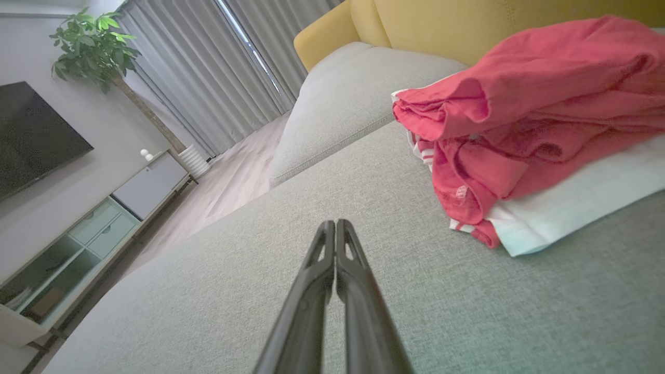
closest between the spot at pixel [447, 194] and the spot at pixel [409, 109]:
spot at pixel [447, 194]
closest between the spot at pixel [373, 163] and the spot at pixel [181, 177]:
spot at pixel [373, 163]
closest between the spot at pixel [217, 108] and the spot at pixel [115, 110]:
spot at pixel [115, 110]
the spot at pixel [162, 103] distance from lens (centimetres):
348
